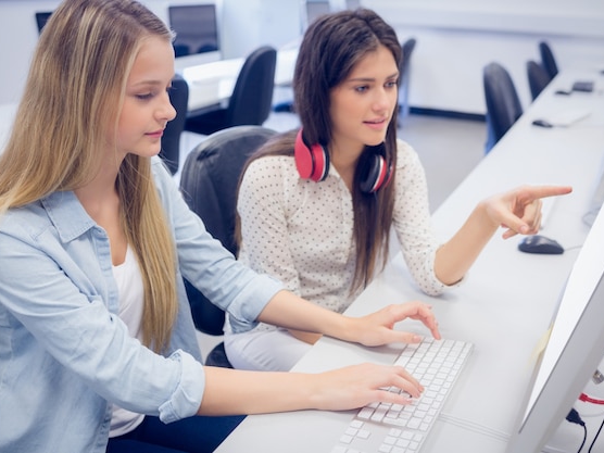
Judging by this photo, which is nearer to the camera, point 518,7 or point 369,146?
point 369,146

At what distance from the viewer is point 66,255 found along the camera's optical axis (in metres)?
0.88

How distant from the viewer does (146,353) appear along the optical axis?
0.86m

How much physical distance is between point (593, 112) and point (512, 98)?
14.9 inches

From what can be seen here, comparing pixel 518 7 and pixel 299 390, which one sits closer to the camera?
pixel 299 390

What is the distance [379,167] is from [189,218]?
394mm

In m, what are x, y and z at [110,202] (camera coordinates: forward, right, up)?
(1.05, -0.31, 0.04)

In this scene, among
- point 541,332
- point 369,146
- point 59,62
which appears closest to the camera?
point 59,62

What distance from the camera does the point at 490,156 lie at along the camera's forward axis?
7.27 ft

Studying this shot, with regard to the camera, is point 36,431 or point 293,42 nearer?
point 36,431

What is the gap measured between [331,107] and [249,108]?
6.59ft

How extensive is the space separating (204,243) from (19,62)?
362cm

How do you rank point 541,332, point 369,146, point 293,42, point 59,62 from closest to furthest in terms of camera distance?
point 59,62 → point 541,332 → point 369,146 → point 293,42

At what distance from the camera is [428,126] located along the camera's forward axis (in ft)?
17.9

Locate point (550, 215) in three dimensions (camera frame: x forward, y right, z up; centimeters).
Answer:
(166, 63, 3)

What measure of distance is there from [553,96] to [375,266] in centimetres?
237

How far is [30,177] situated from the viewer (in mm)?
856

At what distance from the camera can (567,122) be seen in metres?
2.71

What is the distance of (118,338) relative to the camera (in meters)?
0.85

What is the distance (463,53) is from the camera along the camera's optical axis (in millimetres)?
5580

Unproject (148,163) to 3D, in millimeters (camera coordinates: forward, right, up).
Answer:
(1057, -250, 103)

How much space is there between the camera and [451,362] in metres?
0.98

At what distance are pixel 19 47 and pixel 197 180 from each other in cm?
341
